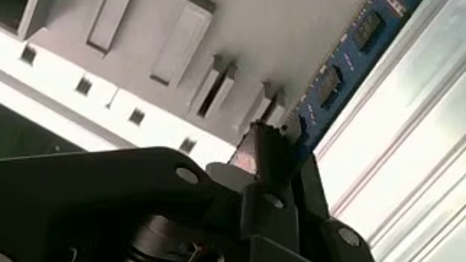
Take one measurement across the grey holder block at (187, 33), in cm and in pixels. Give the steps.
True span ≈ 5.6 cm
Edge pixels: (162, 82), (205, 0)
Span in pixels = √((205 − 162)² + (82 − 0)²) = 93 px
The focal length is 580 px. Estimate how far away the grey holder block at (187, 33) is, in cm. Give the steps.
Distance = focal length × true span ÷ span in pixels = 580 × 5.6 ÷ 93 = 34.9 cm
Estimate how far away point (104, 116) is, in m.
0.393
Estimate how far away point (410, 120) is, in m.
0.385
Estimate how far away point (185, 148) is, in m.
0.405
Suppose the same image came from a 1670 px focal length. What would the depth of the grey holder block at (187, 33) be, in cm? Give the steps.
Distance = focal length × true span ÷ span in pixels = 1670 × 5.6 ÷ 93 = 100.6 cm
